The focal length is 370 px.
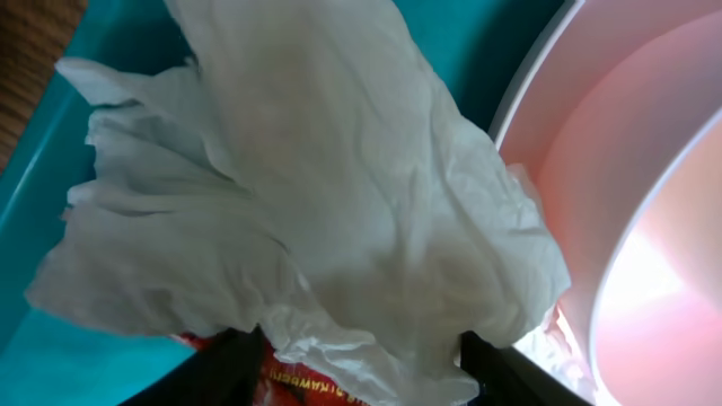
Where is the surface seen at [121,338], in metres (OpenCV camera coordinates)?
(-0.083, 0.046, 0.125)

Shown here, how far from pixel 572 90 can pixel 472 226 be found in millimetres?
46

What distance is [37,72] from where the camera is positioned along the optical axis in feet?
0.295

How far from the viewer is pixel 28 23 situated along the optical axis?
8.5cm

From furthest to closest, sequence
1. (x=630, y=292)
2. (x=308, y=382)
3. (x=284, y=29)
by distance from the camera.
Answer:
(x=630, y=292)
(x=308, y=382)
(x=284, y=29)

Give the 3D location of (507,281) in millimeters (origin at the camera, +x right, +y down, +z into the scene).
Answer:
(34, 18, 85)

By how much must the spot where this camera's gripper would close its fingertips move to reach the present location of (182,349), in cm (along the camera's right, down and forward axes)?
(-6.3, 1.8, 3.5)

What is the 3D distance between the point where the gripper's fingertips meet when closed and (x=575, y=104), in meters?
0.083

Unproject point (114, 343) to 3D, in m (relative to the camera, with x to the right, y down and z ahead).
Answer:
(-0.085, 0.048, 0.125)

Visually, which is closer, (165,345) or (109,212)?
(109,212)

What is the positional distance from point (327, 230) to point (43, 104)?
0.067 meters

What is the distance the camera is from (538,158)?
0.102 m

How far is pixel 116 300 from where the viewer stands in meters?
0.080

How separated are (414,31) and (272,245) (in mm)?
65

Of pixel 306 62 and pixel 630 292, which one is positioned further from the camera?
pixel 630 292

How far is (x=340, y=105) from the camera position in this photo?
0.254 feet

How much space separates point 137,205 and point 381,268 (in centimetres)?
5.5

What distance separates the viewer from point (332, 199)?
0.079 metres

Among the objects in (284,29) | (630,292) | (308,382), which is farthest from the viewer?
(630,292)

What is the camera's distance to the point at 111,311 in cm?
8.1

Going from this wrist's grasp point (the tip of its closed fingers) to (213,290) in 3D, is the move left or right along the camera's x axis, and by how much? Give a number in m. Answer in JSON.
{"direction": "left", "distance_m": 0.031}

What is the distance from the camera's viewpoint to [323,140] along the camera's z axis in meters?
0.078

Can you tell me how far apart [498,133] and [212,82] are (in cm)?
6.9

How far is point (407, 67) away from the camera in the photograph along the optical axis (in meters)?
0.080

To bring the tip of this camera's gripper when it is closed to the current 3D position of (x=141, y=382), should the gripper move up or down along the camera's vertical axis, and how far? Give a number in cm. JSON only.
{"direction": "down", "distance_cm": 3.3}

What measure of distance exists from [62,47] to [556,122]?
5.00 inches
